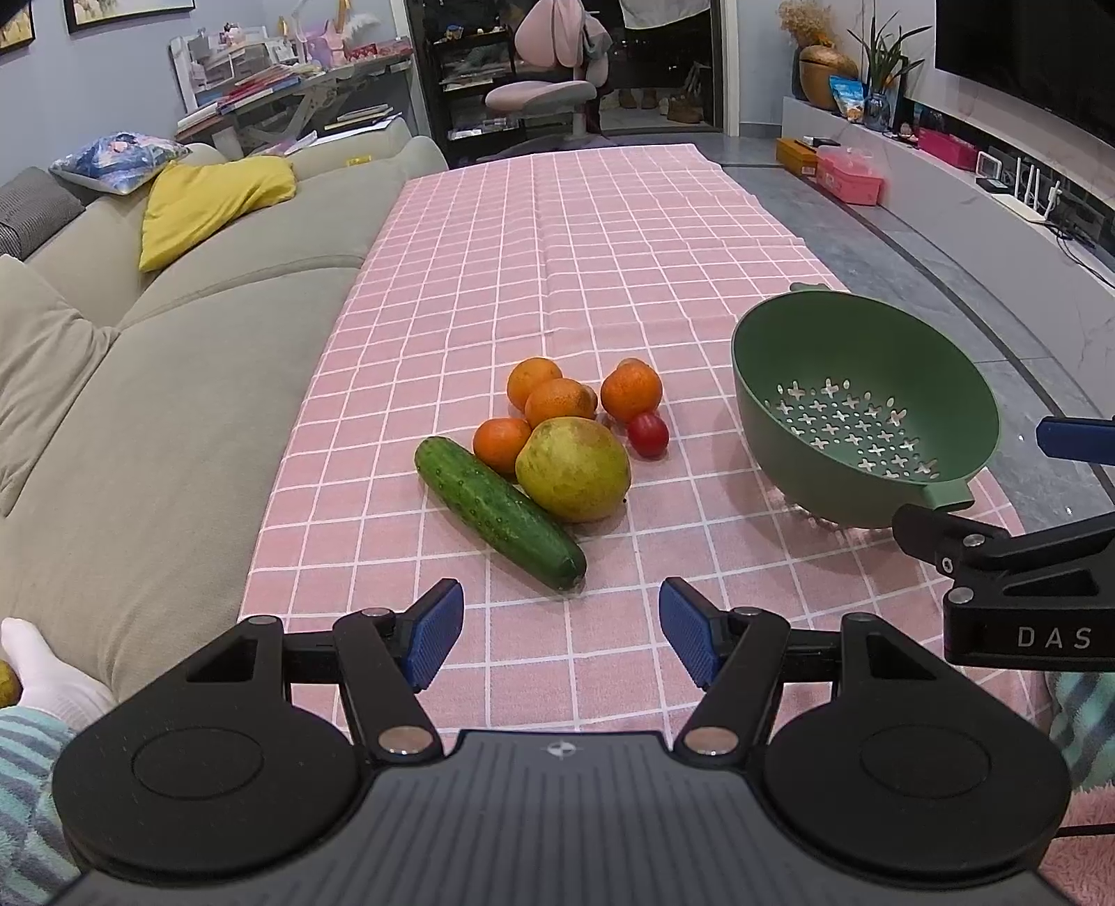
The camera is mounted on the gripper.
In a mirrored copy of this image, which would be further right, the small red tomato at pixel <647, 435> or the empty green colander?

the small red tomato

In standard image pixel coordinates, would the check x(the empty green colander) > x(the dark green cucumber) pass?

yes

